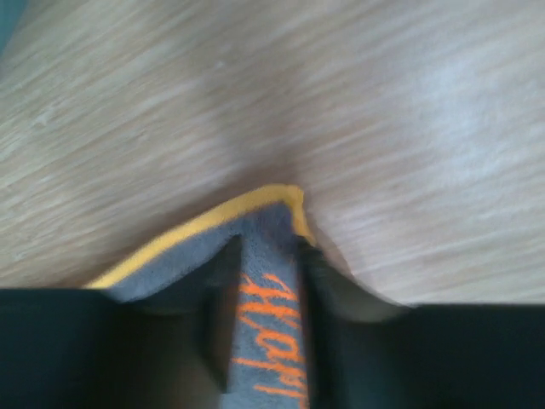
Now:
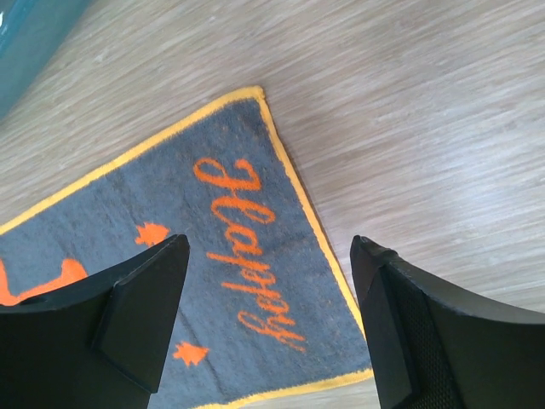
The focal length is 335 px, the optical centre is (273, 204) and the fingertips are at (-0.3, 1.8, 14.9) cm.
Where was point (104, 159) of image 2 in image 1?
[77, 251]
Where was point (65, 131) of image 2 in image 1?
[13, 216]
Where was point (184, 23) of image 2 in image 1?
[173, 71]
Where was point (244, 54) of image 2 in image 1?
[274, 122]
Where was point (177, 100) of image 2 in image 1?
[174, 182]
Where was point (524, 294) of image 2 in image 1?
out of view
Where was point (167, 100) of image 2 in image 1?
[159, 182]
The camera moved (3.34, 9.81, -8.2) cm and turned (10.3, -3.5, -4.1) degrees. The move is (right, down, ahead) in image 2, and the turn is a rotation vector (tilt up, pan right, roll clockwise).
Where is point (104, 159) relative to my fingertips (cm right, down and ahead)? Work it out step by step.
Match in image 1: (77, 251)
Lens distortion: small
Corrected for the turn = (77, 251) rotated by (-10.3, 3.5, 4.1) degrees = (92, 298)
Disparity in y = 298 - 159 = 139 px
Pixels from centre = 298 - 204 = 94 px
Depth = (focal length × move down - pixels from centre × move ahead) / disparity = (335 × 9.81 - 94 × (-8.2)) / 139 = (3286.35 - (-770.8)) / 139 = 4057.15 / 139 = 29.2 cm
Right of the camera ≈ -14.9 cm
Down from the camera ≈ -3.9 cm
Offset = (right, down, depth) - fingertips = (-14.9, -3.9, 29.2) - (-0.3, 1.8, 14.9) = (-14.6, -5.7, 14.3) cm
Between the fingers? no
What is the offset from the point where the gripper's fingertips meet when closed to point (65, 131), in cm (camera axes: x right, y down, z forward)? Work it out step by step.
Match in image 1: (13, 216)
Lens distortion: small
Corrected for the turn = (13, 216) rotated by (-10.3, 3.5, 4.1) degrees = (38, 258)
Disparity in y = 258 - 131 = 127 px
Pixels from centre = 258 - 204 = 54 px
Depth = (focal length × move down - pixels from centre × move ahead) / disparity = (335 × 9.81 - 54 × (-8.2)) / 127 = (3286.35 - (-442.8)) / 127 = 3729.15 / 127 = 29.4 cm
Right of the camera ≈ -18.5 cm
Down from the camera ≈ -6.4 cm
Offset = (right, down, depth) - fingertips = (-18.5, -6.4, 29.4) - (-0.3, 1.8, 14.9) = (-18.2, -8.2, 14.5) cm
Between the fingers? no
